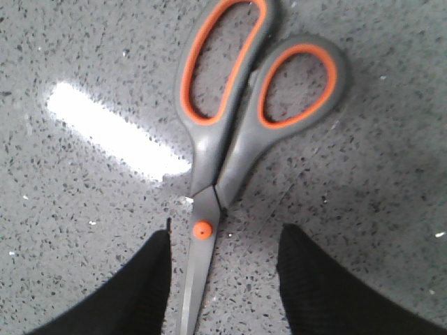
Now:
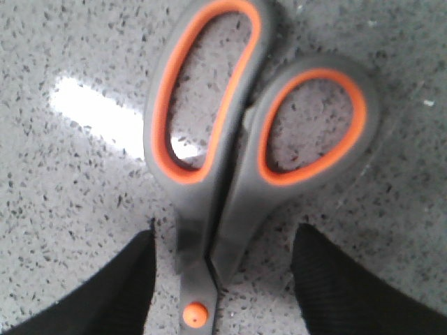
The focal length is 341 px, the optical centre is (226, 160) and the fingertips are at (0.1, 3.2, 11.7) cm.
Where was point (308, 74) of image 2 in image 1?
[297, 47]
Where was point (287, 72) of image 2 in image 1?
[282, 46]
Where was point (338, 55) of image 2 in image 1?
[319, 37]
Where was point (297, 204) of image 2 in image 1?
[283, 149]
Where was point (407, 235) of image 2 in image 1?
[364, 176]
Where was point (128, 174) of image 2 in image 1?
[157, 120]
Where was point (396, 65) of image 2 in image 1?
[360, 48]
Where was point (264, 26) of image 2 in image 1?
[268, 11]
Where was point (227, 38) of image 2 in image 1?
[240, 21]
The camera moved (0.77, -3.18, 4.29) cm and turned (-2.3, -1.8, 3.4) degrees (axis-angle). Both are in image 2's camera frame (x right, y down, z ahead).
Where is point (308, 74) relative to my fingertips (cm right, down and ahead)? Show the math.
Match in image 1: (297, 47)
Lens distortion: small
Corrected for the turn = (297, 47) rotated by (2.3, 1.8, -3.4) degrees = (302, 26)
Disparity in y = 26 - 74 = -48 px
Pixels from centre = 26 - 160 = -134 px
Depth = (focal length × move down - pixels from centre × move ahead) / disparity = (341 × (-3.18) - (-134) × 4.29) / (-48) = (-1084.38 - (-574.86)) / (-48) = -509.52 / (-48) = 10.6 cm
Right of the camera = (x - centre x) × depth / focal length = (308 - 226) × 10.6 / 341 = 2.5 cm
Down from the camera = (y - centre y) × depth / focal length = (74 - 160) × 10.6 / 341 = -2.7 cm
From the fingertips = (right, down, depth) - fingertips = (2.5, -2.7, 10.6) - (0.1, 3.2, 11.7) = (2.4, -5.9, -1.1) cm
Between the fingers? no
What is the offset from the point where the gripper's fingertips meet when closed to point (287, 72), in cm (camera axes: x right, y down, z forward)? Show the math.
Match in image 1: (282, 46)
Lens distortion: small
Corrected for the turn = (282, 46) rotated by (2.3, 1.8, -3.4) degrees = (287, 26)
Disparity in y = 26 - 72 = -46 px
Pixels from centre = 26 - 160 = -134 px
Depth = (focal length × move down - pixels from centre × move ahead) / disparity = (341 × (-3.18) - (-134) × 4.29) / (-46) = (-1084.38 - (-574.86)) / (-46) = -509.52 / (-46) = 11.1 cm
Right of the camera = (x - centre x) × depth / focal length = (287 - 226) × 11.1 / 341 = 2.0 cm
Down from the camera = (y - centre y) × depth / focal length = (72 - 160) × 11.1 / 341 = -2.9 cm
From the fingertips = (right, down, depth) - fingertips = (2.0, -2.9, 11.1) - (0.1, 3.2, 11.7) = (1.9, -6.1, -0.6) cm
Between the fingers? no
